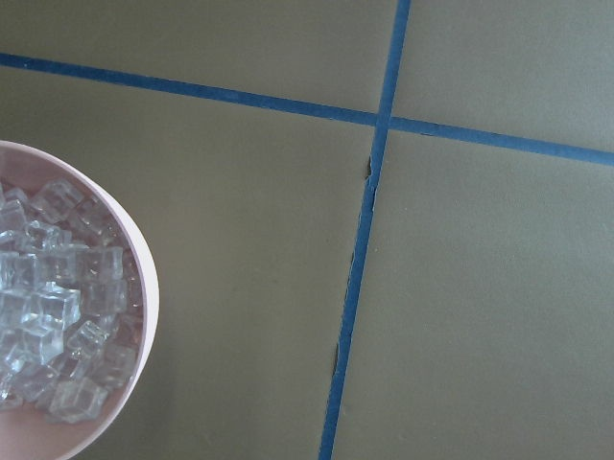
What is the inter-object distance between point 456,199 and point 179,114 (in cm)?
23.0

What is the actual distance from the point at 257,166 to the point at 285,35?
0.346ft

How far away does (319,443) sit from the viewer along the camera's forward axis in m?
0.354

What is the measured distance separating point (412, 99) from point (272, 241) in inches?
6.19

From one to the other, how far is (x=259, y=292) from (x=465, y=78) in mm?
235

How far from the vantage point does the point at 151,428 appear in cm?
35.6

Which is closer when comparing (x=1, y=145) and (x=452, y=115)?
(x=1, y=145)

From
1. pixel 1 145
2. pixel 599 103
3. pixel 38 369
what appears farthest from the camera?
pixel 599 103

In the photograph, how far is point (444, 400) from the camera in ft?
1.155

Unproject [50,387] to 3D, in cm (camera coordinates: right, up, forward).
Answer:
(-17.4, -10.8, 29.9)

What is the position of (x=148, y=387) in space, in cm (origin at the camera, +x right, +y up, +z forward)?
(-12.8, -12.8, 35.5)

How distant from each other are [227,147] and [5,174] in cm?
15.4

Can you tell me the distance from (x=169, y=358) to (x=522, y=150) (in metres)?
0.325

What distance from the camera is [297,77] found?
0.352 metres

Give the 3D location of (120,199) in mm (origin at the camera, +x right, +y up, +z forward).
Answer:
(-150, 23, 354)

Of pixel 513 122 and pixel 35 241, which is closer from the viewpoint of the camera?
pixel 35 241

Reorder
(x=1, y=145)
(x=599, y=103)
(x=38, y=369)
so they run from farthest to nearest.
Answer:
(x=599, y=103) > (x=38, y=369) > (x=1, y=145)

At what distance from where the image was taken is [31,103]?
0.355 m

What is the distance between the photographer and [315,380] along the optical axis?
13.92 inches

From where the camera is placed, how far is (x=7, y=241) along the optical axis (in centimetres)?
30.0

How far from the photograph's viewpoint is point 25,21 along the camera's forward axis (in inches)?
13.98

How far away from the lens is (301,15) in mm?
351

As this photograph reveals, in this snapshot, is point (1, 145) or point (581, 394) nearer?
point (1, 145)
